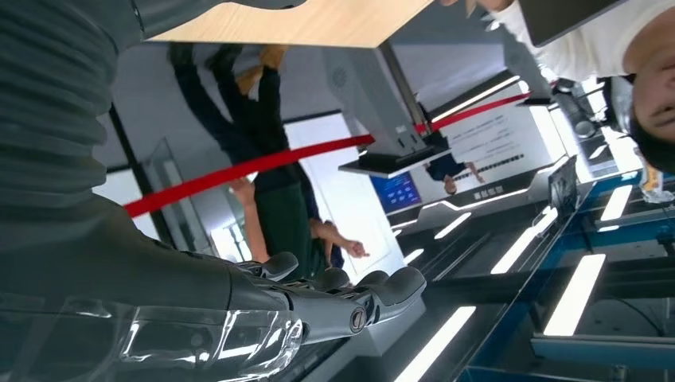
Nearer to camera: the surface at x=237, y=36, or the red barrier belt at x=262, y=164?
surface at x=237, y=36
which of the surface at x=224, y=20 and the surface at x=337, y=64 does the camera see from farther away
surface at x=337, y=64
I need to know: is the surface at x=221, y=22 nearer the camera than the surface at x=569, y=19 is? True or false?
false
